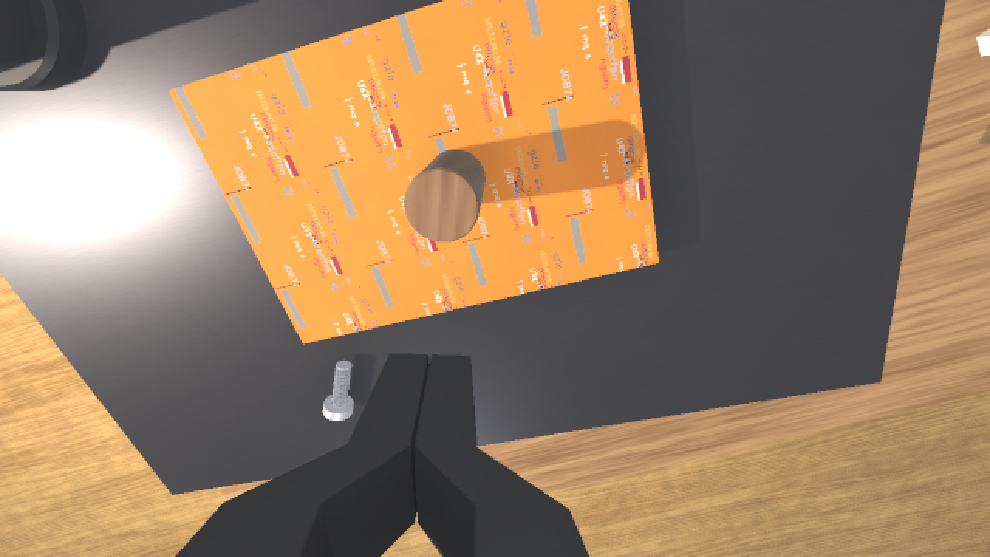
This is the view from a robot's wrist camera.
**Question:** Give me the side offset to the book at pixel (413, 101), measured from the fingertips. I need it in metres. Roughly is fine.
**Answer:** Left: 0.03 m.

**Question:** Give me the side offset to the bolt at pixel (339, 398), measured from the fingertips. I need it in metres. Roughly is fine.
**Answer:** Left: 0.10 m.

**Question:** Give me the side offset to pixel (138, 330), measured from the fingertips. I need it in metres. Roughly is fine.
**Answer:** Left: 0.26 m.

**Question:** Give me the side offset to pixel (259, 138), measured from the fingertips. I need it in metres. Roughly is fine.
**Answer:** Left: 0.12 m.

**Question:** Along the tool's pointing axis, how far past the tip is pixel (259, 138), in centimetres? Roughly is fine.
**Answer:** 18 cm.

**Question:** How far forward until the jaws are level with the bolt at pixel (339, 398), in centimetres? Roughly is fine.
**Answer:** 18 cm.

